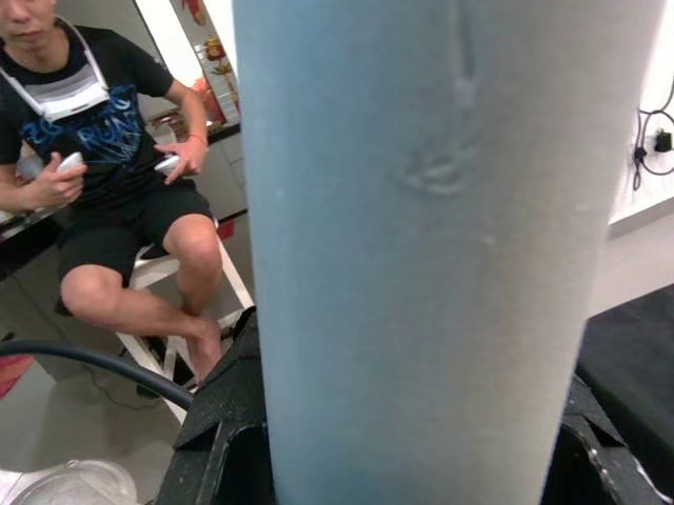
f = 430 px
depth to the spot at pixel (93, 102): 108.8 centimeters
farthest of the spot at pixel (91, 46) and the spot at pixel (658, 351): the spot at pixel (91, 46)
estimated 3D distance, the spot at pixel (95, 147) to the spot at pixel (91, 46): 25.4 centimeters
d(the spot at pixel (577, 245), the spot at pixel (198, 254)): 122.3 centimeters
